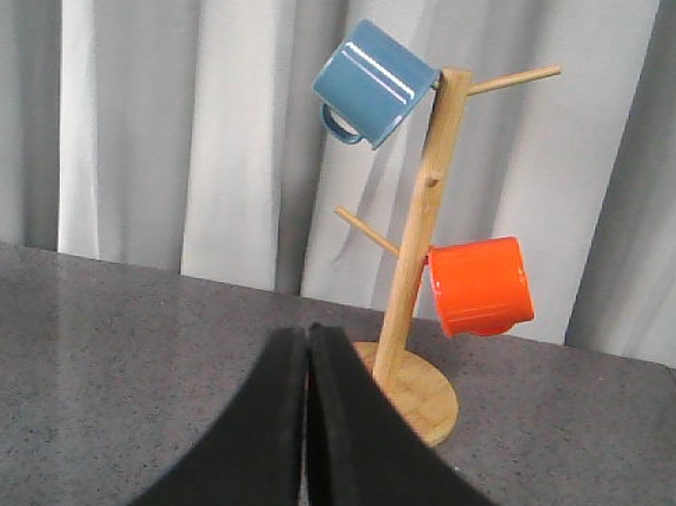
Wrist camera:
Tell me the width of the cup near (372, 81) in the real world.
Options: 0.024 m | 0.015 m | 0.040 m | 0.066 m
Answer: 0.066 m
